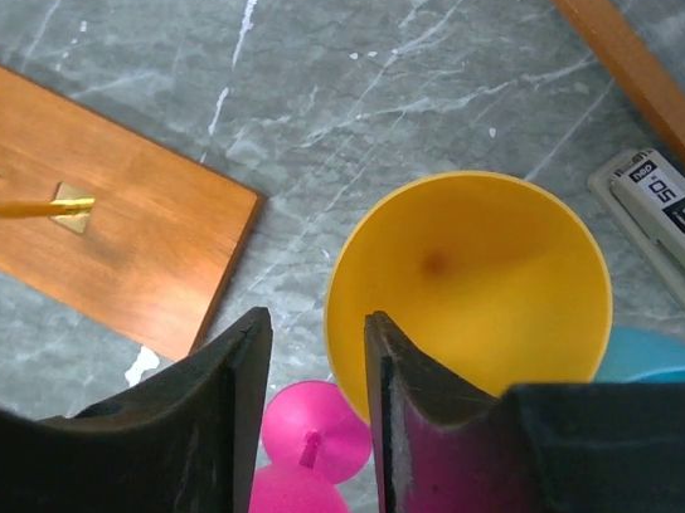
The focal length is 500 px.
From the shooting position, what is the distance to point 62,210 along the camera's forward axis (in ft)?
0.951

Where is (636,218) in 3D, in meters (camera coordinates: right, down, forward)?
(0.163, -0.021, 0.274)

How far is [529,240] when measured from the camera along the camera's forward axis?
0.545ft

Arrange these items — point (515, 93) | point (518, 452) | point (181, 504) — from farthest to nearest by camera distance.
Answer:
point (515, 93) → point (181, 504) → point (518, 452)

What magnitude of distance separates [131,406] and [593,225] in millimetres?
284

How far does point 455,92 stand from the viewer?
29.0 cm

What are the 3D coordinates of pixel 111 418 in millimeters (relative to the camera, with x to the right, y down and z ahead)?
(-32, 22, 68)

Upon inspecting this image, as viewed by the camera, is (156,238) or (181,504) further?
(156,238)

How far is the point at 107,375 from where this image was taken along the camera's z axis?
33.9cm

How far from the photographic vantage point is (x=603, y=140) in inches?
11.20

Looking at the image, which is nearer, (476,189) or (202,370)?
(202,370)

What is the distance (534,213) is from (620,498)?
129 mm

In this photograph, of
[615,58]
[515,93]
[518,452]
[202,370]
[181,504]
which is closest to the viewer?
[518,452]

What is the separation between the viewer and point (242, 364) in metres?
0.106

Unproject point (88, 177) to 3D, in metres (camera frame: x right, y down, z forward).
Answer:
(-0.155, -0.048, 0.299)

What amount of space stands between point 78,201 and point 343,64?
181mm

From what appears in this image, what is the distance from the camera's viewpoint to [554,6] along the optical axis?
0.278 m

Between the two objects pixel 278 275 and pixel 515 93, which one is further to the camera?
pixel 278 275

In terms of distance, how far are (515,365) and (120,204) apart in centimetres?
24.4

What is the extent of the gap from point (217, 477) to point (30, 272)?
0.950 ft

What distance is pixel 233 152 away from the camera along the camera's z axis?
309mm

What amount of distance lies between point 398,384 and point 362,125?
234 mm

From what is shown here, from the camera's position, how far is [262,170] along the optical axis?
30.8 cm
